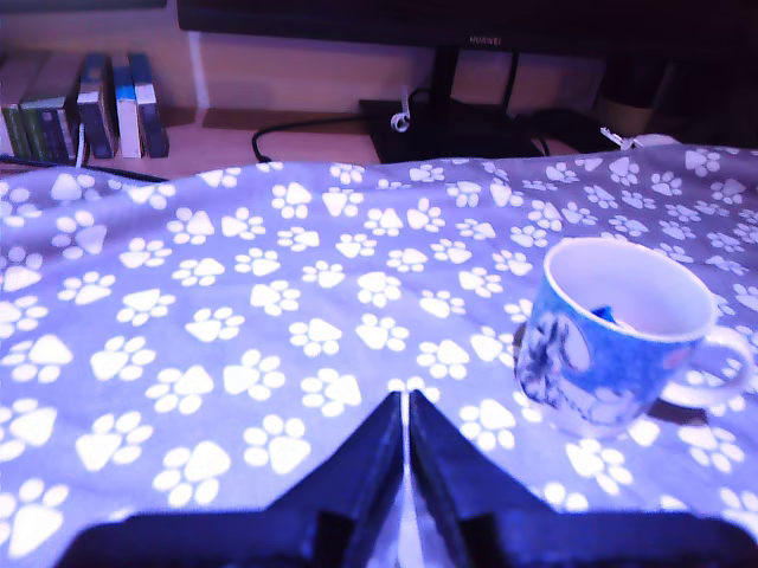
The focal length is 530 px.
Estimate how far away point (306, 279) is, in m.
0.370
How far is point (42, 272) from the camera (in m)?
0.347
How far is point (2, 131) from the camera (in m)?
0.450
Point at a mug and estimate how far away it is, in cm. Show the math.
Pixel: (593, 372)
Edges: (615, 435), (665, 256)
Size in the image = √((665 - 615)² + (435 - 256)²) = 186 px
Physical size ≈ 10.0 cm
Distance from the camera = focal length × physical size / size in the image = 530 × 10.0 / 186 = 28.5 cm
